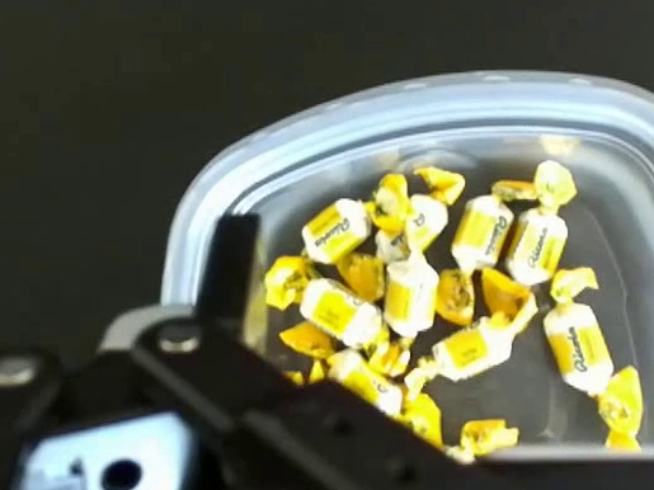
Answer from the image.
| more distant of the surface at (x=324, y=324) / the surface at (x=647, y=489) | the surface at (x=324, y=324) |
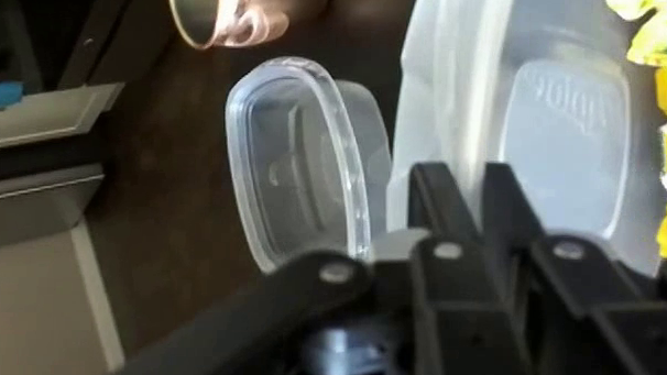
| more distant of the surface at (x=105, y=19) / the surface at (x=115, y=252) | the surface at (x=115, y=252) |
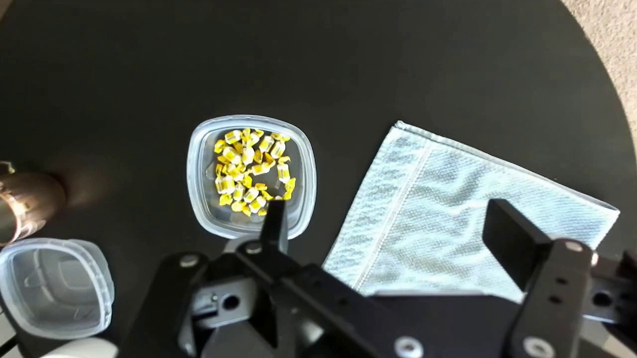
| more distant of the surface at (x=65, y=122) / the surface at (x=130, y=316) | the surface at (x=130, y=316) |
